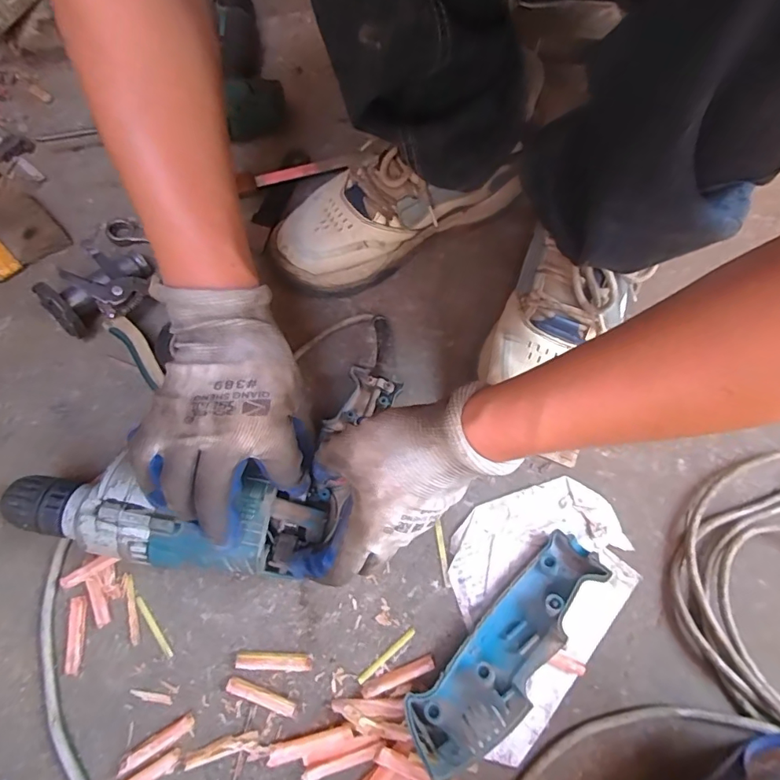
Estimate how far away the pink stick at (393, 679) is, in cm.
34.5
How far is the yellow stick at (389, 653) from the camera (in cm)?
35.2
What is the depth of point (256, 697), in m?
0.336
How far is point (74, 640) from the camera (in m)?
0.348
